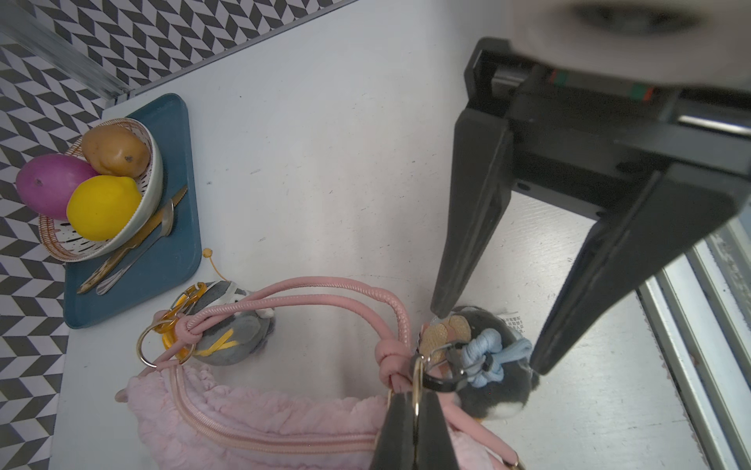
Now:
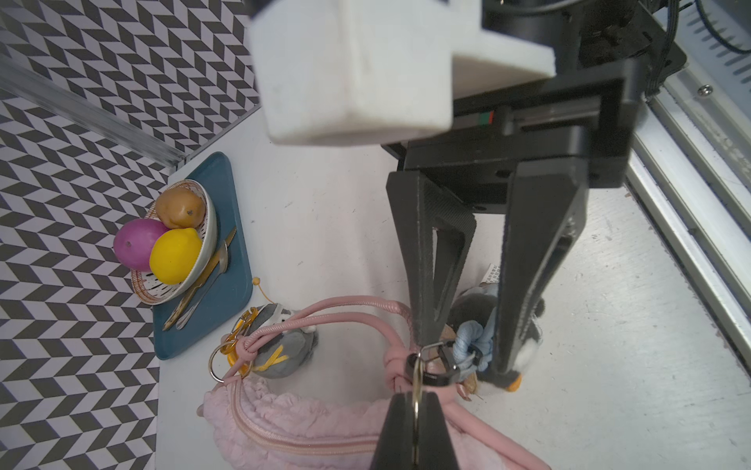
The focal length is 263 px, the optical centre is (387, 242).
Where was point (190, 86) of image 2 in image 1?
[144, 7]
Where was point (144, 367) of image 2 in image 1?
[47, 334]
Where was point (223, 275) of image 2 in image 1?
[165, 239]
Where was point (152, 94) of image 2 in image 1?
[91, 4]
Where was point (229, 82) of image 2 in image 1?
[196, 15]
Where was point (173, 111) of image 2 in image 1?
[118, 31]
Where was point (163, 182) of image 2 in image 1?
[96, 115]
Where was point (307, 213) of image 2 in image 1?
[276, 185]
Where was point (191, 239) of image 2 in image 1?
[127, 191]
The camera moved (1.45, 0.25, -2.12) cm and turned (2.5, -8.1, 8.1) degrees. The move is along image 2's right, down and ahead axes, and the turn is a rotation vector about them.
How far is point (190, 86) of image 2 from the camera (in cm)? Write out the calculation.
In image 1: (144, 7)
Lens distortion: small, but non-square pixels can throw off triangulation
Depth ≈ 46.7 cm
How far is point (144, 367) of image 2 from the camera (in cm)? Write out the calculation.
In image 1: (47, 334)
Lens distortion: small, but non-square pixels can throw off triangulation
Depth ≈ 43.9 cm
